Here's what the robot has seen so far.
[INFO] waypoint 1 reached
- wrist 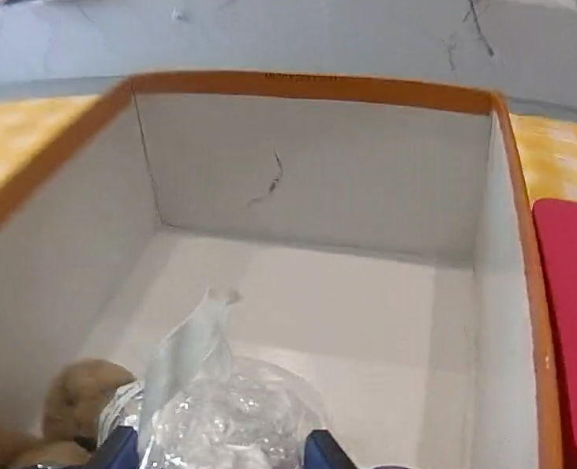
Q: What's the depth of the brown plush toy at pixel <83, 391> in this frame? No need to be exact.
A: ~207mm
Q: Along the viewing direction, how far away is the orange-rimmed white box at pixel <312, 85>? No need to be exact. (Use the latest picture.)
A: ~305mm
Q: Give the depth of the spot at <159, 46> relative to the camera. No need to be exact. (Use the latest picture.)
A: ~1725mm
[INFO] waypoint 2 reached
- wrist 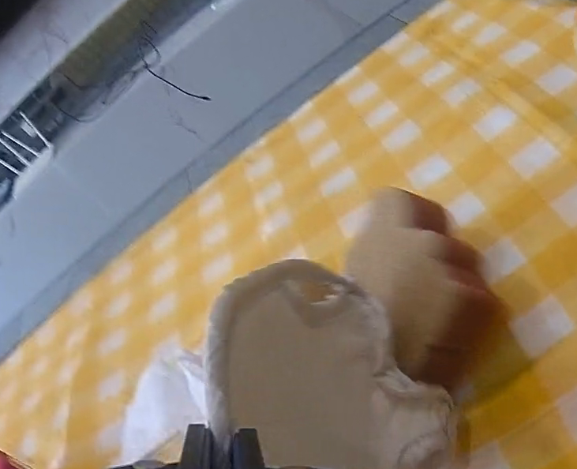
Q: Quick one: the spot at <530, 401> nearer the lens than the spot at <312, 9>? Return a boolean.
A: true
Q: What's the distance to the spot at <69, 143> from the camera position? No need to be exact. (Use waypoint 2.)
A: ~1638mm
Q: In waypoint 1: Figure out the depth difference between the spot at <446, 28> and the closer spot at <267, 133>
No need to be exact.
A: ~1167mm
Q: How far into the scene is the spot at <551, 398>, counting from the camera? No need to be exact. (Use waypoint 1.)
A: ~131mm
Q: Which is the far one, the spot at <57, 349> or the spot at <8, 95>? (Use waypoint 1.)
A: the spot at <8, 95>
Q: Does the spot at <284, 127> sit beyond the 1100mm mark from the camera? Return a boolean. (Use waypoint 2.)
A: false
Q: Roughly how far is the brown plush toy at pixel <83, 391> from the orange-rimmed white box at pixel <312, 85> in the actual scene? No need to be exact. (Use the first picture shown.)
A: ~190mm
